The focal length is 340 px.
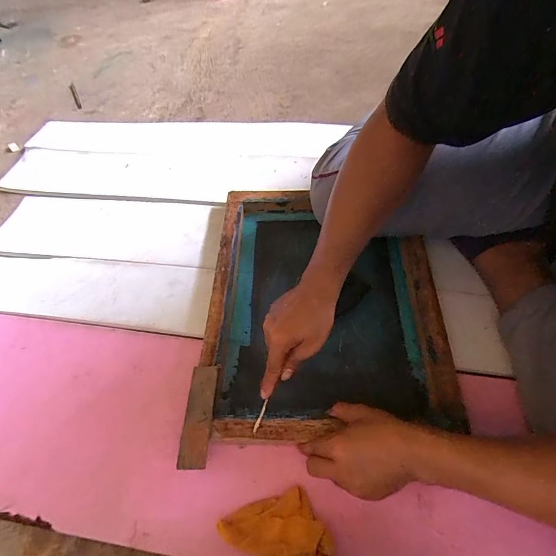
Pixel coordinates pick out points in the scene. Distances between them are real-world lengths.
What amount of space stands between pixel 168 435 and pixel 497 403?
454mm

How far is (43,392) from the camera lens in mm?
525

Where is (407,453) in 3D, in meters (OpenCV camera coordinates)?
(0.139, 0.188, 0.367)

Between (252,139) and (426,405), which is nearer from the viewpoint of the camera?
(426,405)

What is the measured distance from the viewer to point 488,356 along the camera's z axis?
502mm

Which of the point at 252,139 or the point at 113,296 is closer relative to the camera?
the point at 113,296

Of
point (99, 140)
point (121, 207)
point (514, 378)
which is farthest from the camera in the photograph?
point (99, 140)

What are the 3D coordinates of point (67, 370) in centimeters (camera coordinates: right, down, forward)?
(-33.0, 14.5, 54.0)

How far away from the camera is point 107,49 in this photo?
1.113 meters

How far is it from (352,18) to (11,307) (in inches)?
46.47

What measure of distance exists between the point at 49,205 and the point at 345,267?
0.657m

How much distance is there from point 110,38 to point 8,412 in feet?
3.866

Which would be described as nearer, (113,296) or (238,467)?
(238,467)

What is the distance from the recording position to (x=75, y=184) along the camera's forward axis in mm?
771

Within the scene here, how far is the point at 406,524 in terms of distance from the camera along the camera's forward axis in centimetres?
40.8

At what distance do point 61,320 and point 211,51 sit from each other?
0.923 meters

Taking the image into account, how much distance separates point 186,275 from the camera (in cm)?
61.8

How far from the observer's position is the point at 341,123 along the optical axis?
2.668 ft

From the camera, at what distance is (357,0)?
43.15 inches

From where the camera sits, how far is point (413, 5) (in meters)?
1.000

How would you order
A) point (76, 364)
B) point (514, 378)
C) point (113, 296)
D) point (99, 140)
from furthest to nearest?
1. point (99, 140)
2. point (113, 296)
3. point (76, 364)
4. point (514, 378)

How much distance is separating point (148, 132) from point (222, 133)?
0.190 metres

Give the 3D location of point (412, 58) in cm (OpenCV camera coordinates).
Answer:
(13.5, -22.0, 34.2)
